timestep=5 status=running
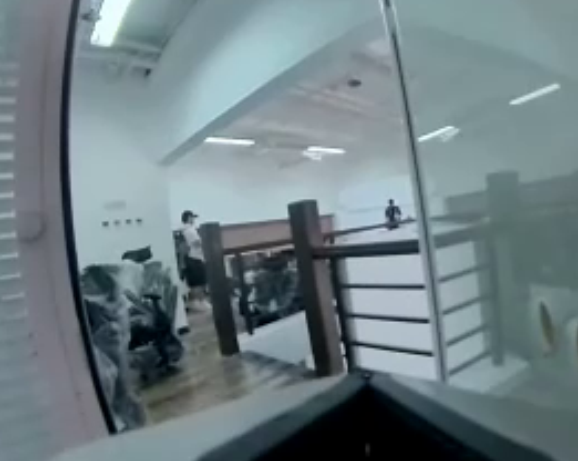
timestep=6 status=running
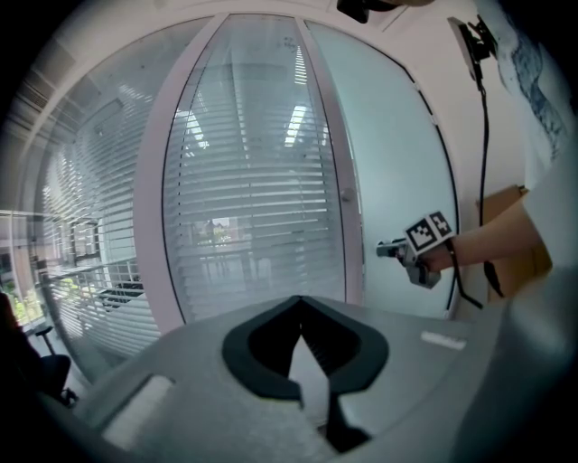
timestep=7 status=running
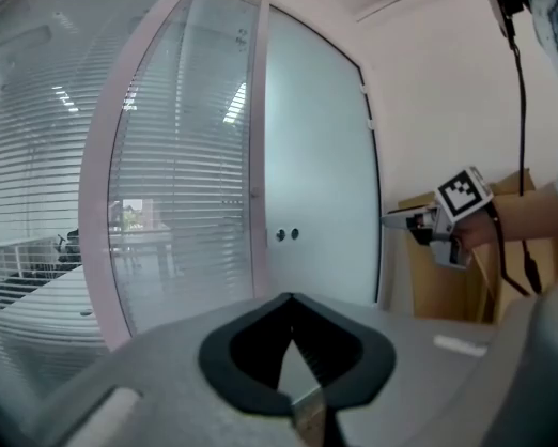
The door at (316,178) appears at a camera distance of sixty-four centimetres.
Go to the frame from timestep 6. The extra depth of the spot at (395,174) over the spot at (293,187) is nine centimetres.
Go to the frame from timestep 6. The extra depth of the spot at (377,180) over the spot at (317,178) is six centimetres.
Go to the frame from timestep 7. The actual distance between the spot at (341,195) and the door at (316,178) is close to eighteen centimetres.
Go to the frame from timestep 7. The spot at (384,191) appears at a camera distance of ninety-five centimetres.
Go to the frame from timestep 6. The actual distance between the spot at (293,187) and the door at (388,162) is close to thirty-five centimetres.
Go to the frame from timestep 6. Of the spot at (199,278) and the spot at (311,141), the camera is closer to the spot at (199,278).
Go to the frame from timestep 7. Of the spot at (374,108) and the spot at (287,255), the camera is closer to the spot at (287,255).
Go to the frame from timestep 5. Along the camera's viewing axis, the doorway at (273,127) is three hundred forty-seven centimetres out.
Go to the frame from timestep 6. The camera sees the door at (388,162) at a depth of thirty-six centimetres.
